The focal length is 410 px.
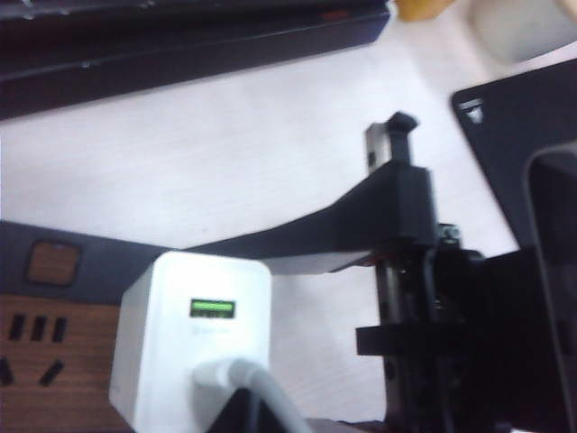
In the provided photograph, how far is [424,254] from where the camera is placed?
0.14 metres

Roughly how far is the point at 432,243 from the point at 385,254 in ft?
0.05

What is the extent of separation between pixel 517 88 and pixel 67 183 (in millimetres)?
368

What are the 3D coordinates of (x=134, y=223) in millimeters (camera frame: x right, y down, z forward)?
(-76, 3, 192)

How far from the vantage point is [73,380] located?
14.1 centimetres

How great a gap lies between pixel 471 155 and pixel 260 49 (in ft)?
0.63

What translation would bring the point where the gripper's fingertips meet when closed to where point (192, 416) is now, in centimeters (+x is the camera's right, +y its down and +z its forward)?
(-1.5, 0.8, 0.0)

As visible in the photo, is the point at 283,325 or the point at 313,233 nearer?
the point at 313,233

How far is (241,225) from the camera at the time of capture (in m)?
0.21

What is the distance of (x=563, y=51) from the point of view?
1.435 feet

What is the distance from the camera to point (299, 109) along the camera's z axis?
254 mm

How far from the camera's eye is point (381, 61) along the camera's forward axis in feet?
0.98

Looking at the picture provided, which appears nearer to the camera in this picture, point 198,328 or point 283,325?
point 198,328

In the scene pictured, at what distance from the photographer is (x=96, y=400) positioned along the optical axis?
0.468 ft

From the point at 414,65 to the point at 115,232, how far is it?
248 millimetres

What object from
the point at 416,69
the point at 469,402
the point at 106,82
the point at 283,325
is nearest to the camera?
the point at 469,402

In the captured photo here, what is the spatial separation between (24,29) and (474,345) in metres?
0.19

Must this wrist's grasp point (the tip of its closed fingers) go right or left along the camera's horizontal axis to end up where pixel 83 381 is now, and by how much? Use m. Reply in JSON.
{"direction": "left", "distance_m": 0.064}

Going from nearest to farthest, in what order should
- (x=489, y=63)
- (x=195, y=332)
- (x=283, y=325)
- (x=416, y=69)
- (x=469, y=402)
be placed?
(x=195, y=332) → (x=469, y=402) → (x=283, y=325) → (x=416, y=69) → (x=489, y=63)

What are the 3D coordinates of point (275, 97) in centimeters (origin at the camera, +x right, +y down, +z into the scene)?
(-1.3, -7.3, 24.8)

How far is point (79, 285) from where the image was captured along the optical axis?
148 millimetres

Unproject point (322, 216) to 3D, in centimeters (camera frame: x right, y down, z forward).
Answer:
(0.9, 0.0, 14.7)

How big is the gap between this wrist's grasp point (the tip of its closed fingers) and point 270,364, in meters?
0.11

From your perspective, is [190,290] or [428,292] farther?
[428,292]

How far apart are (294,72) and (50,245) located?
0.573 ft

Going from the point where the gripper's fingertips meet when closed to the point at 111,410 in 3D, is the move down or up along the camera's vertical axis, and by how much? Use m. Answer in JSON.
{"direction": "down", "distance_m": 0.030}

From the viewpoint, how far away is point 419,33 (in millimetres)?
329
